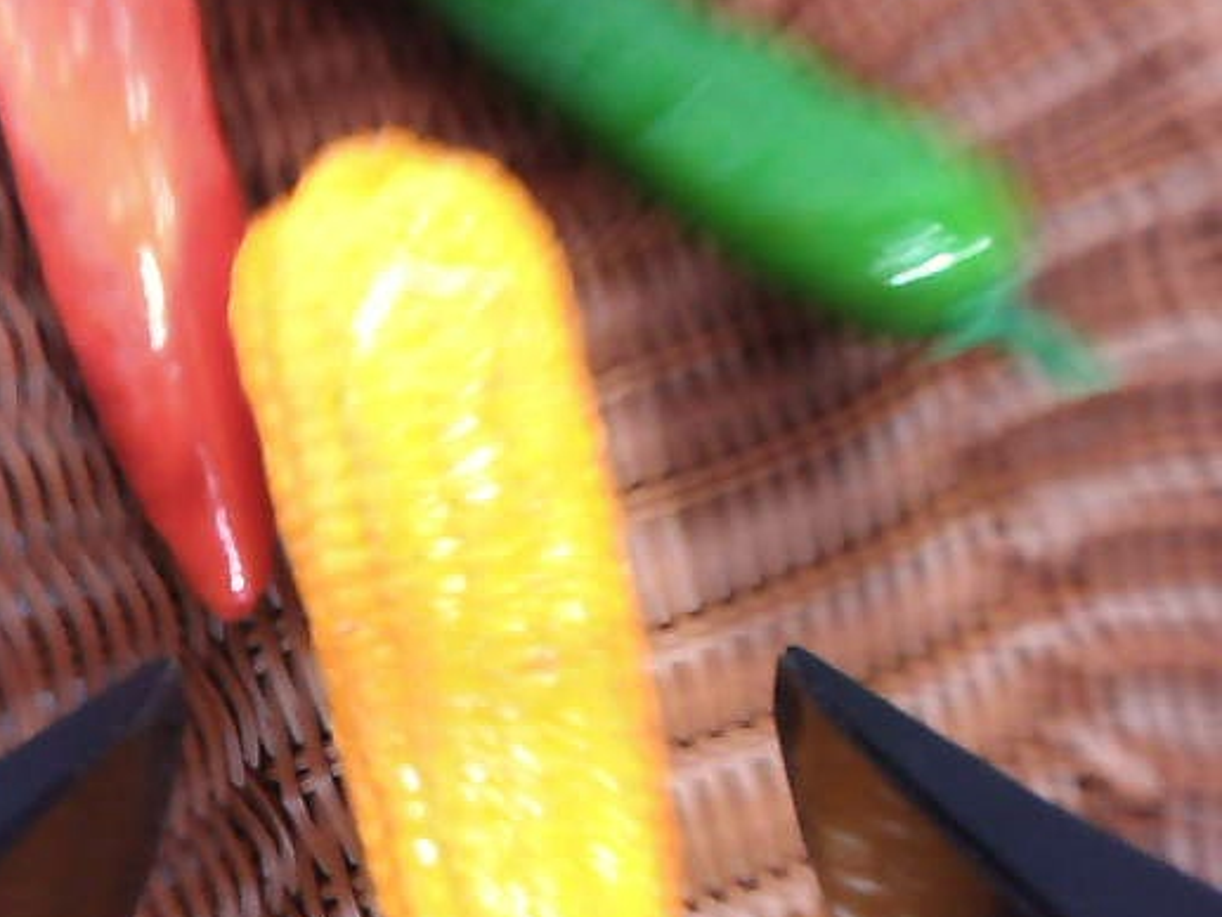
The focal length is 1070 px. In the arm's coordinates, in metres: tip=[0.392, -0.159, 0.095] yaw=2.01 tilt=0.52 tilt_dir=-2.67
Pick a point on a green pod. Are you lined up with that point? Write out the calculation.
Green pod: pixel (729, 116)
Where the gripper would land: (493, 673)
Gap right in the image ≈ 0.037 m
Gap up in the image ≈ 0.083 m
Image right, in the arm's axes = (cos(yaw), sin(yaw)) = (cos(2.01), sin(2.01)) = (-0.425, 0.905)
Image up, in the arm's axes = (-sin(yaw), cos(yaw)) = (-0.905, -0.425)
Move = gap right * image right + gap up * image up = 0.037 * (-0.425, 0.905) + 0.083 * (-0.905, -0.425) = (-0.091, -0.002) m
Target = tip + move = (0.392, -0.159) + (-0.091, -0.002) = (0.301, -0.161) m
Distance to move = sqrt((-0.091)^2 + (-0.002)^2) = 0.091 m
Lined up (within 0.02 m)? 0.091 >= 0.02, so no
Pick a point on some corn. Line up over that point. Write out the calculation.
Corn: pixel (455, 589)
Where the gripper would land: (493, 673)
Gap right in the image ≈ -0.005 m
Gap up in the image ≈ 0.011 m
Image right, in the arm's axes = (cos(yaw), sin(yaw)) = (cos(2.01), sin(2.01)) = (-0.425, 0.905)
Image up, in the arm's axes = (-sin(yaw), cos(yaw)) = (-0.905, -0.425)
Move = gap right * image right + gap up * image up = -0.005 * (-0.425, 0.905) + 0.011 * (-0.905, -0.425) = (-0.008, -0.009) m
Target = tip + move = (0.392, -0.159) + (-0.008, -0.009) = (0.384, -0.168) m
Distance to move = sqrt((-0.008)^2 + (-0.009)^2) = 0.012 m
Lined up already (within 0.02 m)? 0.012 < 0.02, so yes
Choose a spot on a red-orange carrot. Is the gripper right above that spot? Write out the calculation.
Red-orange carrot: pixel (109, 164)
Where the gripper would land: (493, 673)
Gap right in the image ≈ -0.056 m
Gap up in the image ≈ 0.074 m
Image right, in the arm's axes = (cos(yaw), sin(yaw)) = (cos(2.01), sin(2.01)) = (-0.425, 0.905)
Image up, in the arm's axes = (-sin(yaw), cos(yaw)) = (-0.905, -0.425)
Move = gap right * image right + gap up * image up = -0.056 * (-0.425, 0.905) + 0.074 * (-0.905, -0.425) = (-0.043, -0.082) m
Target = tip + move = (0.392, -0.159) + (-0.043, -0.082) = (0.349, -0.241) m
Distance to move = sqrt((-0.043)^2 + (-0.082)^2) = 0.093 m
Lined up (within 0.02 m)? 0.093 >= 0.02, so no
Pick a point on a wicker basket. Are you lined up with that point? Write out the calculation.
Wicker basket: pixel (845, 563)
Where the gripper would land: (493, 673)
Gap right in the image ≈ 0.060 m
Gap up in the image ≈ 0.015 m
Image right, in the arm's axes = (cos(yaw), sin(yaw)) = (cos(2.01), sin(2.01)) = (-0.425, 0.905)
Image up, in the arm's axes = (-sin(yaw), cos(yaw)) = (-0.905, -0.425)
Move = gap right * image right + gap up * image up = 0.060 * (-0.425, 0.905) + 0.015 * (-0.905, -0.425) = (-0.039, 0.048) m
Target = tip + move = (0.392, -0.159) + (-0.039, 0.048) = (0.353, -0.111) m
Distance to move = sqrt((-0.039)^2 + 0.048^2) = 0.062 m
Lined up (within 0.02 m)? 0.062 >= 0.02, so no
